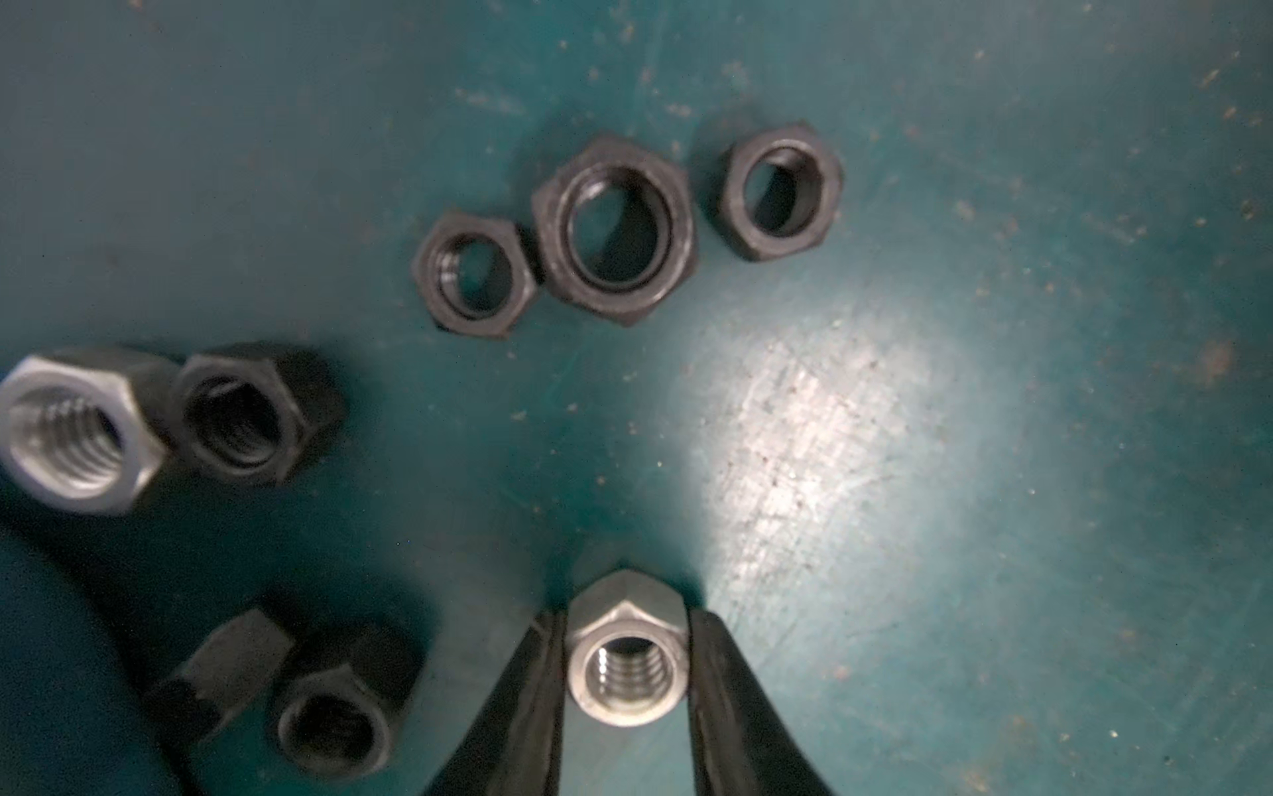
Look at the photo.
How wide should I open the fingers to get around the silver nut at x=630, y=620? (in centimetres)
2.2 cm
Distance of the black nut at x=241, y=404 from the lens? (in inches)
3.0 in
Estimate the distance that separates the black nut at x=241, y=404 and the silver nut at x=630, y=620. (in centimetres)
7.6 cm
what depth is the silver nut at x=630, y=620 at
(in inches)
3.2 in
